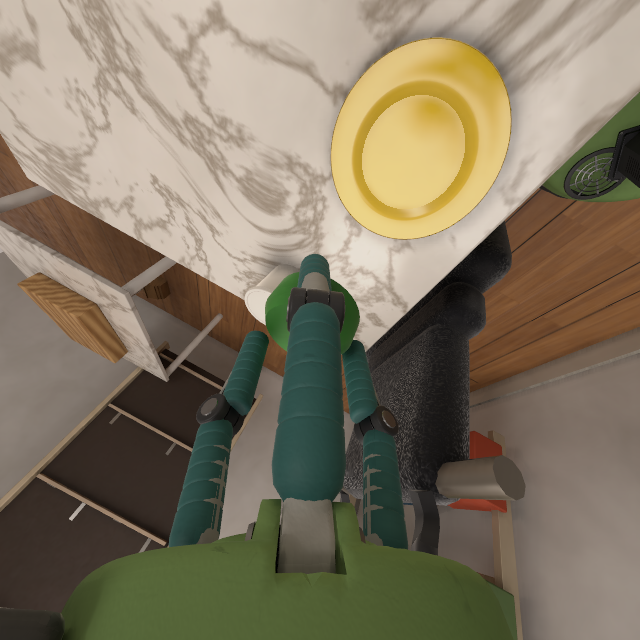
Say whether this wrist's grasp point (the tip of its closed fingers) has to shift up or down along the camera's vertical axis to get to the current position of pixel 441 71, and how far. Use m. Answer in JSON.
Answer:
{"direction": "up", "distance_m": 0.248}

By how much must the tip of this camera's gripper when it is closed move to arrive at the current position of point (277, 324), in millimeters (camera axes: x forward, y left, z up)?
(1, 16, 5)

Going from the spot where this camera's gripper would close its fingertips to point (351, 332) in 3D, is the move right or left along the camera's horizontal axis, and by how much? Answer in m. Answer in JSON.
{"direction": "right", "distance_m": 0.022}

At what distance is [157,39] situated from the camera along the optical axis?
0.324 m

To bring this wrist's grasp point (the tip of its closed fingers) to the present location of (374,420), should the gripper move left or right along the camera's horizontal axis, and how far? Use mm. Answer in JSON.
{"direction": "right", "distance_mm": 30}

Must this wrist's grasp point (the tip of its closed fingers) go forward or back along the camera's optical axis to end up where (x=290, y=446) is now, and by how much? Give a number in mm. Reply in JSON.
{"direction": "back", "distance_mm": 88}

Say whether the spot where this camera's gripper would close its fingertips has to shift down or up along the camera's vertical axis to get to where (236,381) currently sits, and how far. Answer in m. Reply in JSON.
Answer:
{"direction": "down", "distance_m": 0.021}

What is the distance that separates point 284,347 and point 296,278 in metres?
0.043

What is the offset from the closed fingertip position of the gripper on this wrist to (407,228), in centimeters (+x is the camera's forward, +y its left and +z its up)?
(22.5, -13.2, 13.9)

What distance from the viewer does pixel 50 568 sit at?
1.476 meters

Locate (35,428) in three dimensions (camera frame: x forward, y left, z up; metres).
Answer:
(2.171, 2.498, -0.952)

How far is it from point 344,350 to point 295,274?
0.048 meters

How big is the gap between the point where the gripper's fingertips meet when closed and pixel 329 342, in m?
0.072

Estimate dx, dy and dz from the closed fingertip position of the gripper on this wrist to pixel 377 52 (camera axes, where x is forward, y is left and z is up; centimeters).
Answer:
(12.7, -6.6, 28.6)

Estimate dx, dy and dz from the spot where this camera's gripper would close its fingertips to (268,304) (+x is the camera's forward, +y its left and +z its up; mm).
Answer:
(-1, 20, 15)

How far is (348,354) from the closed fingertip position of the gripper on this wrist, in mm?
27

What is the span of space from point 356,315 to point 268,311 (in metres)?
0.046

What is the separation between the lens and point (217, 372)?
114.93 inches

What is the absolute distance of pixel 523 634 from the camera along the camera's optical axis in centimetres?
101.8

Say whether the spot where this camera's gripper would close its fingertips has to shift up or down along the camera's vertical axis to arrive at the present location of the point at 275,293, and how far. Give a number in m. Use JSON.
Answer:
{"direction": "up", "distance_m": 0.021}
